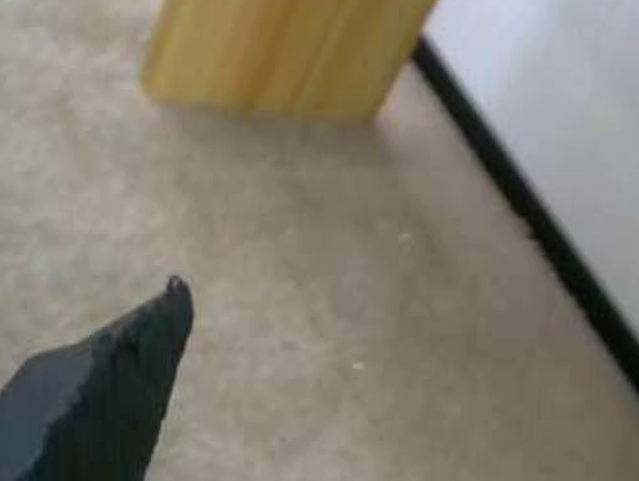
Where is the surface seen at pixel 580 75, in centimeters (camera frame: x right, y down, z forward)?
(43.1, -20.5, 100.3)

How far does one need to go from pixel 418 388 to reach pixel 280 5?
36.1cm

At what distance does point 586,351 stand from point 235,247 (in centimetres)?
62.2

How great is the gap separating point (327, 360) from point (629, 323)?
1.905 feet

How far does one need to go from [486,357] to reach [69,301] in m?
0.512

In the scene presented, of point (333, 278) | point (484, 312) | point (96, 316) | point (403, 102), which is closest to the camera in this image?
point (96, 316)

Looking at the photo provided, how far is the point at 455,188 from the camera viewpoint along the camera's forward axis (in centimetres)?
106.2

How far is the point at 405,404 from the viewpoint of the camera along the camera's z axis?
0.675 metres

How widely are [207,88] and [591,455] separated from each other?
612 millimetres

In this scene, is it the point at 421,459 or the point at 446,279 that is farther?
the point at 446,279

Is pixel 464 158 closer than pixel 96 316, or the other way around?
pixel 96 316

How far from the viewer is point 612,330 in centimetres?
97.3

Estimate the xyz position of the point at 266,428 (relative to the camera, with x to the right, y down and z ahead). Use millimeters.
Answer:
(-46, 126, 559)

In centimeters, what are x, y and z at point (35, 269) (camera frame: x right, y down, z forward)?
(-22.8, 1.9, 54.0)

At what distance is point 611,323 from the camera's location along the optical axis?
973 mm

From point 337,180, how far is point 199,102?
20.5cm

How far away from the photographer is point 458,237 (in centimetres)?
96.8

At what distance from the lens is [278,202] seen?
77.2 centimetres

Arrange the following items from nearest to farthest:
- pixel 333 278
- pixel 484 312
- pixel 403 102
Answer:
pixel 333 278 < pixel 484 312 < pixel 403 102

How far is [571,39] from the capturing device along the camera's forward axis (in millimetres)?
1012

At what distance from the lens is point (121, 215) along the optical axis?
24.78 inches

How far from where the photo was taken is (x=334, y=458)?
578mm

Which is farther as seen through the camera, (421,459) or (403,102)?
(403,102)
